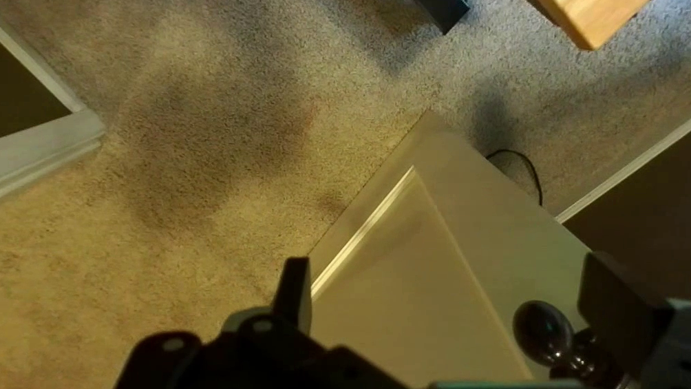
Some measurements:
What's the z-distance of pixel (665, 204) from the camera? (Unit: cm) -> Maybe 105.2 centimeters.
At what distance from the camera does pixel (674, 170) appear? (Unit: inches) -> Pixel (674, 170) sits about 43.6 inches away.
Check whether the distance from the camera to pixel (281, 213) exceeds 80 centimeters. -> yes
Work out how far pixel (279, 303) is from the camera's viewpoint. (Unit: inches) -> Approximately 5.0 inches.
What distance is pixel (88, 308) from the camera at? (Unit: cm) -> The camera is 138.4 centimeters from pixel (88, 308).
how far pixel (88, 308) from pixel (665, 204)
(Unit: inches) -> Just about 56.9 inches.
